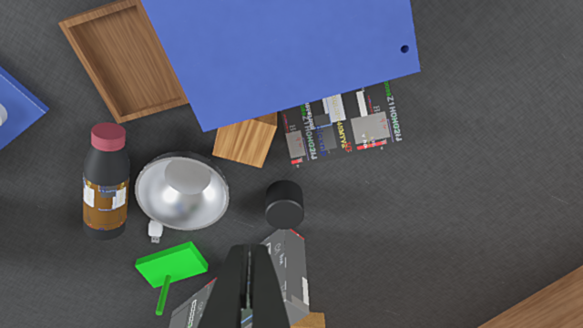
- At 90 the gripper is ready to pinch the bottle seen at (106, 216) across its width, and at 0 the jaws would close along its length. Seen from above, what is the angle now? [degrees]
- about 75 deg
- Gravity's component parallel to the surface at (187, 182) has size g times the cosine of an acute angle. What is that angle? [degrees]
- about 90 deg
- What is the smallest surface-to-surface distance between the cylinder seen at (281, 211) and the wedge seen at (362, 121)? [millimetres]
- about 39 millimeters
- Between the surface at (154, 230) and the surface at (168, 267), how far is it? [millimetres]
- about 61 millimeters
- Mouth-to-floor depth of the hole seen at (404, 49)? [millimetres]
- about 10 millimeters
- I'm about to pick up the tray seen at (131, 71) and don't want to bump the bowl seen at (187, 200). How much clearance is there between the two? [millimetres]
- about 41 millimeters
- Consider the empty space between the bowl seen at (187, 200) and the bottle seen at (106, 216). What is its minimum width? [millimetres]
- about 12 millimeters
